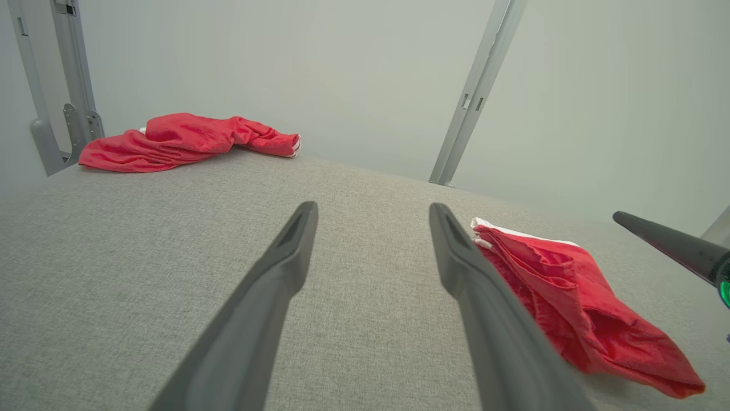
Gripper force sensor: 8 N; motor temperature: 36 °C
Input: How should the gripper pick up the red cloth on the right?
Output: Pinch a raised fold gently.
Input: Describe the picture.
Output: Two crumpled red cloth items with white edging lie on a grey textured surface in front of pale panels, with two grey gripper fingers in the foreground.
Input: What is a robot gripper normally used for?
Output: It is used to grasp, hold and move objects.
Input: Depth estimate for the spot at (241, 145), please. (in centimeters)
Output: 46.4 cm
Input: Range to the folded garment at pixel (570, 302), in centimeters?
Output: 20.9 cm
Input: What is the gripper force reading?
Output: The gripper force reading is 8 N.
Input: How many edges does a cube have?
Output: Twelve edges
